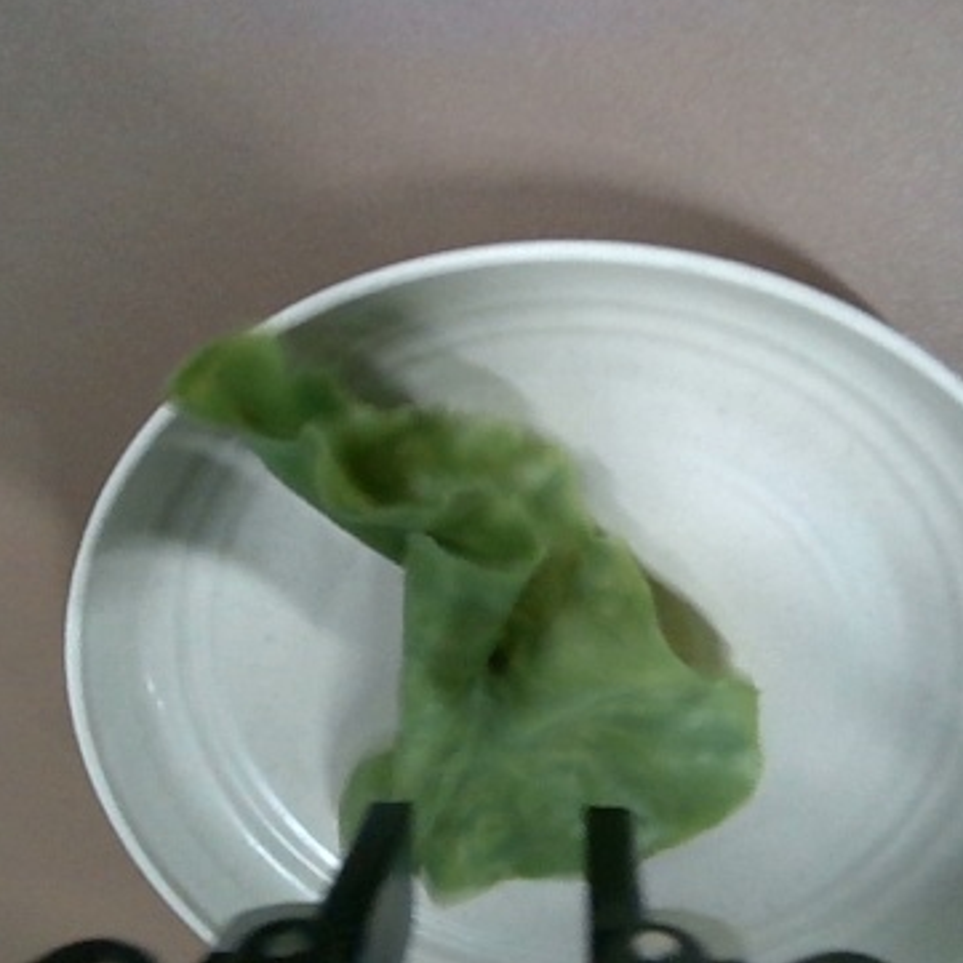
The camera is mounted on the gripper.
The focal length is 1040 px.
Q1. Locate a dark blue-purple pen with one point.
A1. I can't find the dark blue-purple pen in this picture.

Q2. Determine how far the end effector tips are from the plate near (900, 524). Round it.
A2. 10 cm

